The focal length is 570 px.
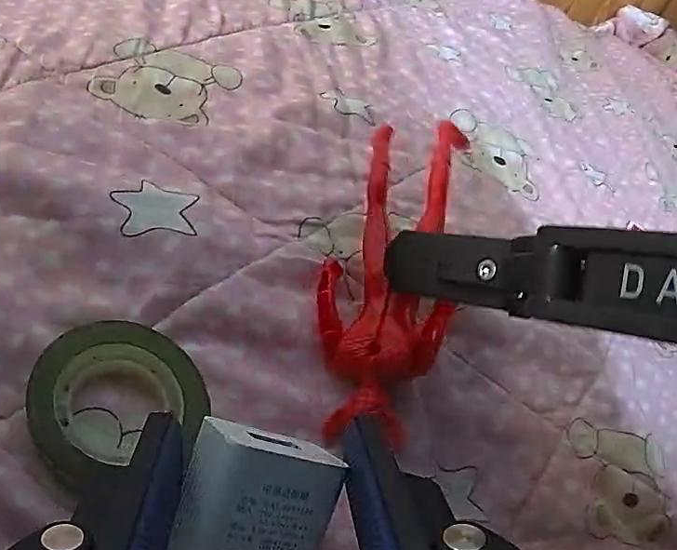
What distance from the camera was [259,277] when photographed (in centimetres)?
18.2

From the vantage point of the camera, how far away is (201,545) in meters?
0.10

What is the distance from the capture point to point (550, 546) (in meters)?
0.16

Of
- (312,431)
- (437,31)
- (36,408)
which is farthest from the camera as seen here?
(437,31)

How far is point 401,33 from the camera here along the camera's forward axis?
0.35m

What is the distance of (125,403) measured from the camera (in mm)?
138

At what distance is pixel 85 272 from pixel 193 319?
3.6cm

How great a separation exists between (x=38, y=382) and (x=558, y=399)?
0.18m

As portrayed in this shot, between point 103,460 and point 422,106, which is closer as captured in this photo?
point 103,460

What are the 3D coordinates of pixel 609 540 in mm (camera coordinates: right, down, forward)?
(101, 94, 175)

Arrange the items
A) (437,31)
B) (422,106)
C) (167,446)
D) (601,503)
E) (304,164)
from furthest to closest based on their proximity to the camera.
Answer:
(437,31) > (422,106) > (304,164) > (601,503) > (167,446)

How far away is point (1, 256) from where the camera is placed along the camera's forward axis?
148mm

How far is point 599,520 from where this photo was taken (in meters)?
0.18

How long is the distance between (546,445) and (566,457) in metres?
0.01

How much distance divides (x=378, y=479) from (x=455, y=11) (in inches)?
16.26

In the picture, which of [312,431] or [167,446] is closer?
[167,446]

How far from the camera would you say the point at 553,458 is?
0.19 meters

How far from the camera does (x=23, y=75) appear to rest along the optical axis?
0.650 feet

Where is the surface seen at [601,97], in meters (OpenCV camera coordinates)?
(0.229, -0.150, 0.438)

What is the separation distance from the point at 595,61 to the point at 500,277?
1.447ft

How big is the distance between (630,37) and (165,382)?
2.195 feet

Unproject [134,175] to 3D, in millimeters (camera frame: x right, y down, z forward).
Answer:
(-70, -35, 188)

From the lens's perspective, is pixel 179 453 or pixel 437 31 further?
pixel 437 31
